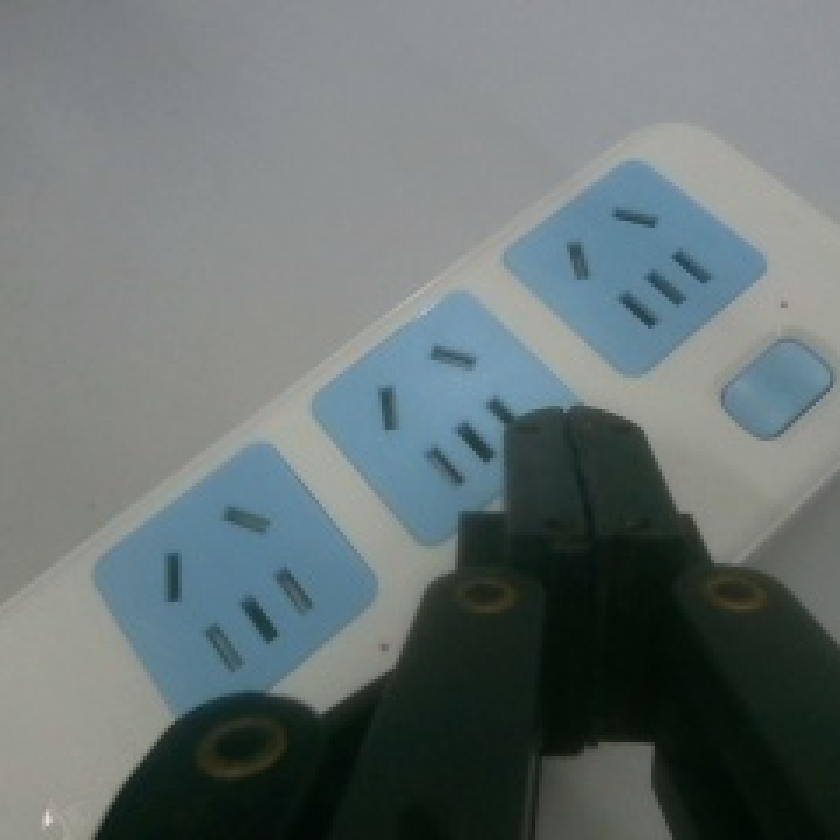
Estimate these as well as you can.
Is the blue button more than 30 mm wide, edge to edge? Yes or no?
No

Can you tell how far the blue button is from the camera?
122 mm from the camera.

